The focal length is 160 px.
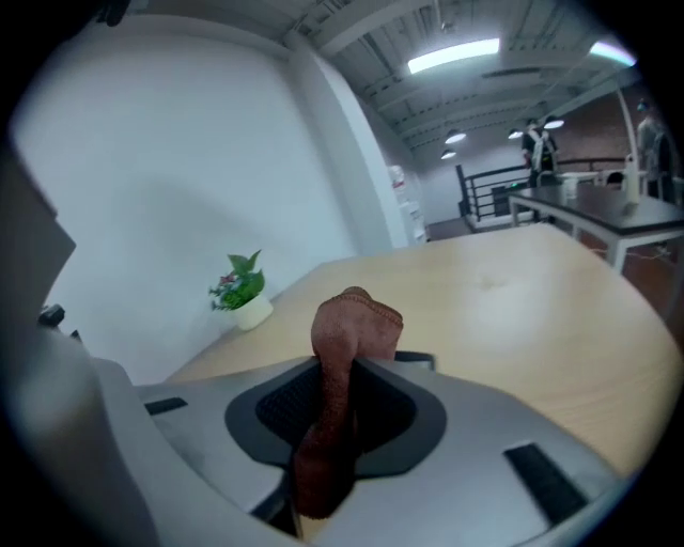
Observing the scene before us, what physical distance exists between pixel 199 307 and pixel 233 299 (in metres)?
0.160

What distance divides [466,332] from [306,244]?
786 millimetres

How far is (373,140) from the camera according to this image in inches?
47.99

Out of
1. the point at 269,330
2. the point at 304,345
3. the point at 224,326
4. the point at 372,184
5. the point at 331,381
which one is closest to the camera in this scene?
the point at 331,381

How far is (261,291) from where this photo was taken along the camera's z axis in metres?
0.482

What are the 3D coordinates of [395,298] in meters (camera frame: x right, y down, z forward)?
(0.121, 0.059, 0.336)

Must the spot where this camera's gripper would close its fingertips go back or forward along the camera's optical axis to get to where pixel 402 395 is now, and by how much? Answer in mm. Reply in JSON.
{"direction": "back", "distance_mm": 50}

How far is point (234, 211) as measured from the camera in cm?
55.2

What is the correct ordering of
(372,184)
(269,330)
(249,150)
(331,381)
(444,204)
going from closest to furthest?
(331,381) → (269,330) → (249,150) → (372,184) → (444,204)

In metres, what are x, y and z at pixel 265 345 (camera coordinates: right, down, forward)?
(-0.176, 0.175, 0.340)

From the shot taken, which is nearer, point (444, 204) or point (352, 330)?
point (352, 330)

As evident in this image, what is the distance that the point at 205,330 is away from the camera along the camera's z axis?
0.433 meters

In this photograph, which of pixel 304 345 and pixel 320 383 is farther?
pixel 304 345

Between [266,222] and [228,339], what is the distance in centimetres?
49.5

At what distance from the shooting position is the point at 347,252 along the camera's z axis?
1146 mm

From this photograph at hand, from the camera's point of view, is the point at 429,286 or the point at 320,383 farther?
the point at 429,286

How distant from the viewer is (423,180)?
4.124 meters

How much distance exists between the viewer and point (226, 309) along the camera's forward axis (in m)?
0.424

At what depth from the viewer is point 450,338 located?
0.626 ft

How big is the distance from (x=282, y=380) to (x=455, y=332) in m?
0.235

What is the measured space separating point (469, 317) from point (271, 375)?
0.270m

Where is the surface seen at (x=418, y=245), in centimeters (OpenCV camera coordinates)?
(30.3, -10.3, 58.1)

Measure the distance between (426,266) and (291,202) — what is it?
71.0 centimetres

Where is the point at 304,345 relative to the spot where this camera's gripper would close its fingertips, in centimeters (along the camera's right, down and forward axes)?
(-6.5, 9.5, 19.3)

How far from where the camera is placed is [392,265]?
50.4cm

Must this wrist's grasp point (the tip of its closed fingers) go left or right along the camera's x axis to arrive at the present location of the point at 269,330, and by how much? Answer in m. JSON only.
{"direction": "left", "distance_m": 0.183}

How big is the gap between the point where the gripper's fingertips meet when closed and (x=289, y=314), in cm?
38.1
